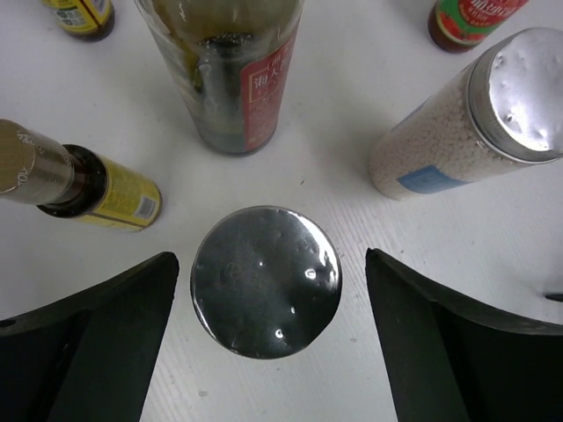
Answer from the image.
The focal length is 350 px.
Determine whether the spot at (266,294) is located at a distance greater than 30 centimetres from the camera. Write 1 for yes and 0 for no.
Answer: 0
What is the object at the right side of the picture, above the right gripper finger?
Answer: A metal-lidded container of pale granules
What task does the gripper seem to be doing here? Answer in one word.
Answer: Grasping
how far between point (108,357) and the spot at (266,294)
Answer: 5.3 centimetres
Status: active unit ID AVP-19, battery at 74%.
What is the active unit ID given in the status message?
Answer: AVP-19
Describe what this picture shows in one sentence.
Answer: A black two-fingered gripper is positioned around an item with a shiny round top on a white table, with several bottles and a container of pale granules nearby.
